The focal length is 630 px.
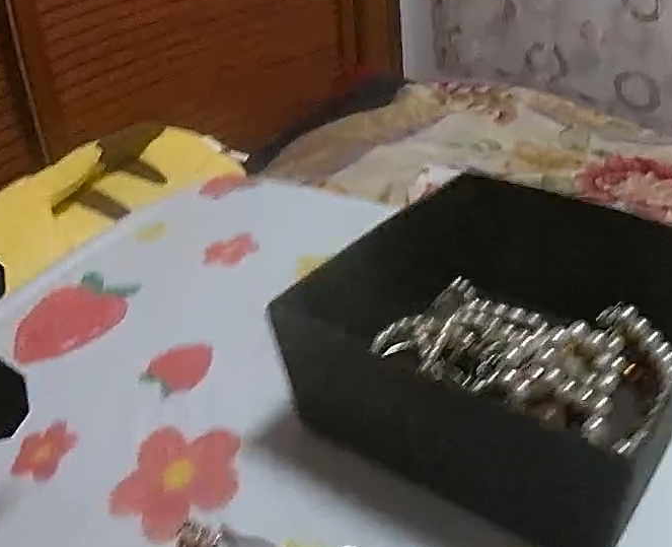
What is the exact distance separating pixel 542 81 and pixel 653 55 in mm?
418

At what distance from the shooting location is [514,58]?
6.895ft

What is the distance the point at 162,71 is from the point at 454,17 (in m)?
1.505

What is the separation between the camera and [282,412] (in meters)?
0.249

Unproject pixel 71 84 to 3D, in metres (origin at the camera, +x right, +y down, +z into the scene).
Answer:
(-0.406, -0.303, 0.869)

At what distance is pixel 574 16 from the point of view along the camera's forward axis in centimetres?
188.0

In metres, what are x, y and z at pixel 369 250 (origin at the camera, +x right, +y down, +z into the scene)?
(0.013, -0.009, 0.244)

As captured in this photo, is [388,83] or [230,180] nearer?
[230,180]

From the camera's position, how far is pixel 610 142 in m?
1.208

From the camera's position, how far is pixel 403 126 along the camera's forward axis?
1.210 meters

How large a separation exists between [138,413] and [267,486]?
0.263ft

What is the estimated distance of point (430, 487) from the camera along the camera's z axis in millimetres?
200

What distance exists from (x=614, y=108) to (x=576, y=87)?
150 mm

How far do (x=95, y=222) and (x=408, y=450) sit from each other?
577mm

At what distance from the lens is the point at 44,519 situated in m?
0.219

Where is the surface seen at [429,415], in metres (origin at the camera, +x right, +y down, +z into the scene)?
(0.027, 0.041, 0.179)

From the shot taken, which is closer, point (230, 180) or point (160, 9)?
point (230, 180)

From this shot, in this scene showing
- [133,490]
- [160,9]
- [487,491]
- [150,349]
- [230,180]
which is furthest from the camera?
[160,9]

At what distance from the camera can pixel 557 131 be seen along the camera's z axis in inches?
49.07

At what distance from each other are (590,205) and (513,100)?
118.3 centimetres

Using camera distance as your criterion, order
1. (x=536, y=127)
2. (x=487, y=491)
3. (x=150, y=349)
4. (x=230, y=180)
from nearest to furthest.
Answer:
(x=487, y=491), (x=150, y=349), (x=230, y=180), (x=536, y=127)

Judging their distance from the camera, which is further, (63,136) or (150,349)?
(63,136)

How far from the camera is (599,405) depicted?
7.77 inches
